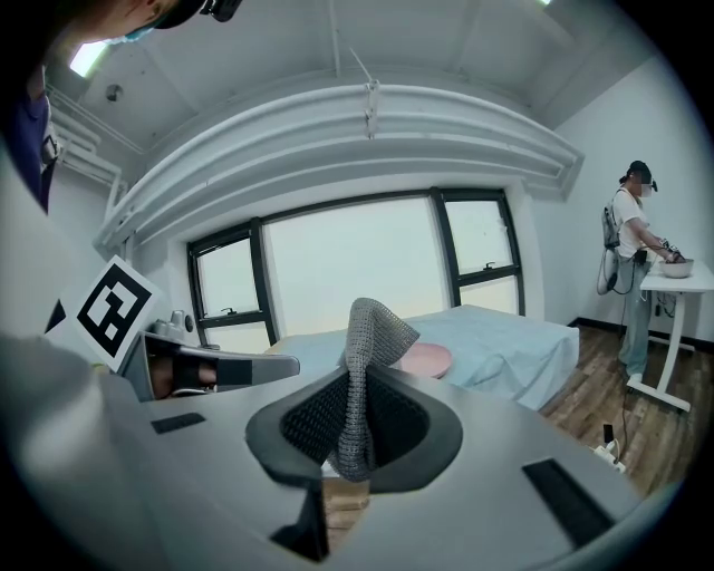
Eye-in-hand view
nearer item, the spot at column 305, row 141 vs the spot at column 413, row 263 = spot at column 305, row 141
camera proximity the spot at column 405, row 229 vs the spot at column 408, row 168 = spot at column 408, row 168
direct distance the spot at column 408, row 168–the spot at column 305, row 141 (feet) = 2.6
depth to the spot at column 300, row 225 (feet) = 4.9
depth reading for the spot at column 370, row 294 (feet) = 5.0
